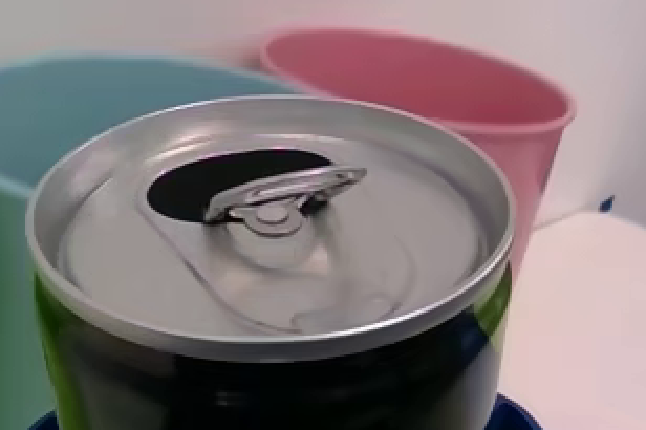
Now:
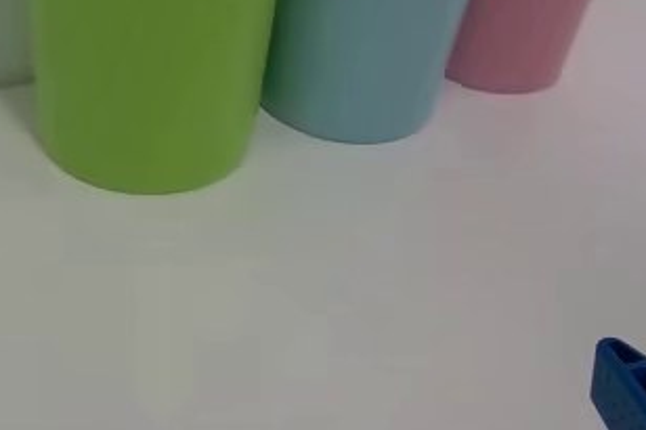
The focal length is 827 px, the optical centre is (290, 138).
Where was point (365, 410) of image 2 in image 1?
out of view
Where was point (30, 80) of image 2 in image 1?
out of view
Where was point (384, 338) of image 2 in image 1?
out of view
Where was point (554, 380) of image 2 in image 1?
out of view
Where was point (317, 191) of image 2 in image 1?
out of view
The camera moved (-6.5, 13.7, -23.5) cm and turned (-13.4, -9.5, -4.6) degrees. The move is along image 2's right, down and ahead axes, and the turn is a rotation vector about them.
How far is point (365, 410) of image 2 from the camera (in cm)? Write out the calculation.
Match in image 1: out of view, so can't triangulate
Estimated depth ≈ 41.1 cm
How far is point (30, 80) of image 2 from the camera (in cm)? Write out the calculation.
Match in image 1: out of view, so can't triangulate
Estimated depth ≈ 61.2 cm
